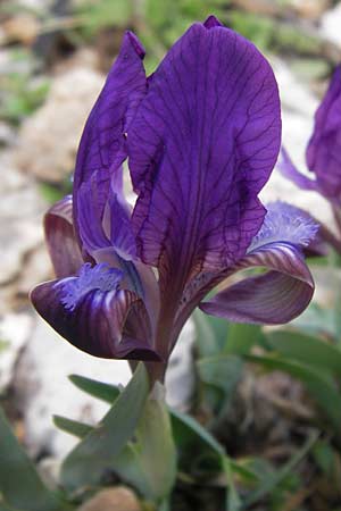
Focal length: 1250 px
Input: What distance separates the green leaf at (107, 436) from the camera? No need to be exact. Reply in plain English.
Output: Depth: 254 millimetres.
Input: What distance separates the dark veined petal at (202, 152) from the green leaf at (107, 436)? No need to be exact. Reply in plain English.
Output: Close to 67 millimetres.
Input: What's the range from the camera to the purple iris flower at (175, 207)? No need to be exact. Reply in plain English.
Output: Somewhere near 225 millimetres.
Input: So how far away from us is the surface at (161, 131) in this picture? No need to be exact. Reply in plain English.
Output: Depth: 218 millimetres.
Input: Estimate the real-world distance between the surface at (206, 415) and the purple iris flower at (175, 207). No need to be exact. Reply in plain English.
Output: It's about 121 millimetres.
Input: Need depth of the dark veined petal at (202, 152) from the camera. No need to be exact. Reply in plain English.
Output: Around 220 millimetres.
